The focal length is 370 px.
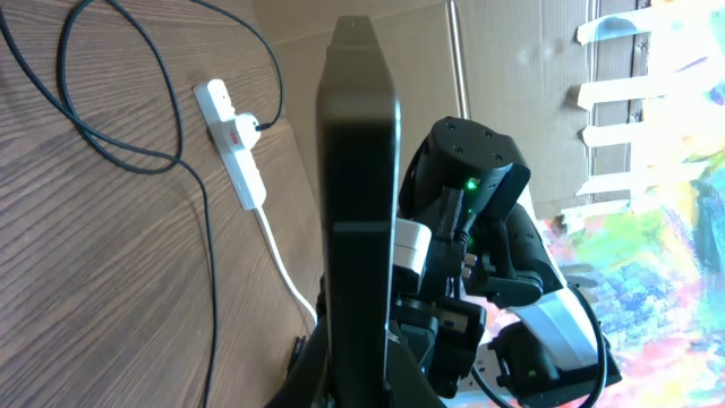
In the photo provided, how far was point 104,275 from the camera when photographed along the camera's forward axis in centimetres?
32.4

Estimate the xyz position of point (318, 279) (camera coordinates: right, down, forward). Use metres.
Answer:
(-0.113, 0.188, 0.932)

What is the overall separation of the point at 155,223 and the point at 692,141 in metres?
1.203

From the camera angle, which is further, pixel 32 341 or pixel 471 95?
pixel 471 95

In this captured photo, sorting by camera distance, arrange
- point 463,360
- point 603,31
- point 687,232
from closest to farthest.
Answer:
point 463,360 → point 603,31 → point 687,232

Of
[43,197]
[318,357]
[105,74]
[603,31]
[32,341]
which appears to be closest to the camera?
[318,357]

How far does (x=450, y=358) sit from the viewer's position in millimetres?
228

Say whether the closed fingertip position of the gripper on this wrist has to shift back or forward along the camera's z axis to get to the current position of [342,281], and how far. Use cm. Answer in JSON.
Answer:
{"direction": "back", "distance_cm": 3.7}

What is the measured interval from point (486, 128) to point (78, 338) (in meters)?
0.353

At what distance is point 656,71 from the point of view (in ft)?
2.815

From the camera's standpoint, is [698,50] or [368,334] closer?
[368,334]

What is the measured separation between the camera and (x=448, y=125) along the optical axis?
0.254m

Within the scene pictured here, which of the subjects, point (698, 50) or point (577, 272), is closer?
point (698, 50)

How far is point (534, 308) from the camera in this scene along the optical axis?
0.350m

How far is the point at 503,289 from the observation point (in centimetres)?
28.5

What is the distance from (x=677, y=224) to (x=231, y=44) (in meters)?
1.245

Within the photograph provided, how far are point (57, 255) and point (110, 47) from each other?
0.229 meters

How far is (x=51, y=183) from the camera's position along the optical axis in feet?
0.960

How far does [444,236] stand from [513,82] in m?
0.840

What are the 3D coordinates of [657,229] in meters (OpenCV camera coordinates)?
(0.845, 0.071, 1.048)

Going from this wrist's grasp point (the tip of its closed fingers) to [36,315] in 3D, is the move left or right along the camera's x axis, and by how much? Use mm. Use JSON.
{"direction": "left", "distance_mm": 234}

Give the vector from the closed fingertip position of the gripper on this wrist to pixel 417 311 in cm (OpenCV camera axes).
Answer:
(3.2, 2.7, 11.7)

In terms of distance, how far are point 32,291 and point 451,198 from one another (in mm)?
301

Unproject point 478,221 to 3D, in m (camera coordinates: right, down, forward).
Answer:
(0.087, 0.013, 0.279)

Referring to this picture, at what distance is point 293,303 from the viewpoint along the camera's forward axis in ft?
2.429

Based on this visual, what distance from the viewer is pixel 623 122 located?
91.6cm

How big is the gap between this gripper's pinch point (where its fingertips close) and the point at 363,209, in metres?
0.054
